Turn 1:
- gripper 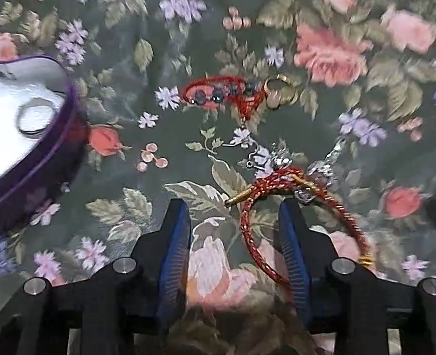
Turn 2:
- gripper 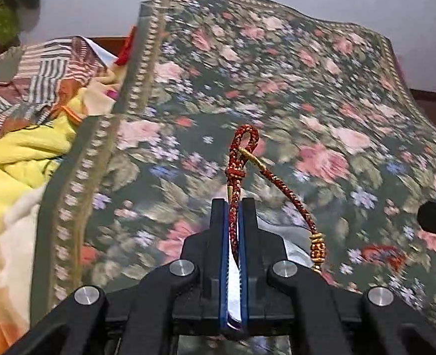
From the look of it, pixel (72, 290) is 22.9 centimeters from the camera.
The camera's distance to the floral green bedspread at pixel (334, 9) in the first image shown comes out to 19.8 centimeters.
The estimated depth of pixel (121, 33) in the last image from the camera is 141.9 centimeters.
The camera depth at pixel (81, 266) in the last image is 23.6 centimeters.
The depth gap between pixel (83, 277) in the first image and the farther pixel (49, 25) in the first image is 4.3 centimeters.
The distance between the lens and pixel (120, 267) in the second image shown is 23.2 centimeters.
